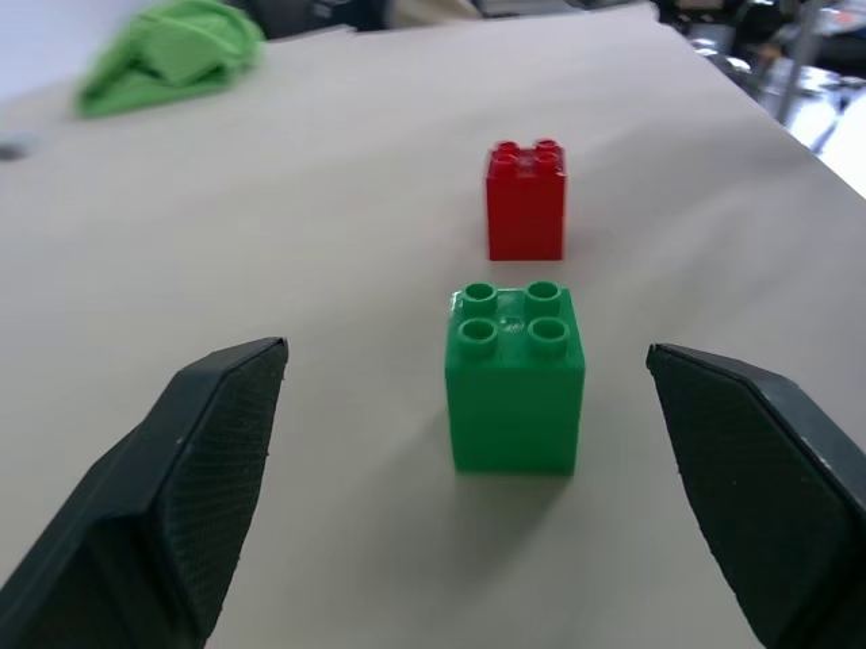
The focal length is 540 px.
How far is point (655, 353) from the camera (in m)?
0.101
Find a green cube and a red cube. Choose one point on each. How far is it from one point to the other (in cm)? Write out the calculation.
Green cube: pixel (514, 377), depth ~ 12.4 cm
Red cube: pixel (525, 200), depth ~ 21.7 cm
Difference in the image plane ~ 6.6 cm
Depth difference = 21.7 - 12.4 = 9.3 cm
Straight-line distance = sqrt(difference in the image plane**2 + depth difference**2) = sqrt(6.6**2 + 9.3**2) = 11.4 cm
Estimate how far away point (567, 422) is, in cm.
13.0
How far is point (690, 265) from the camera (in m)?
0.218
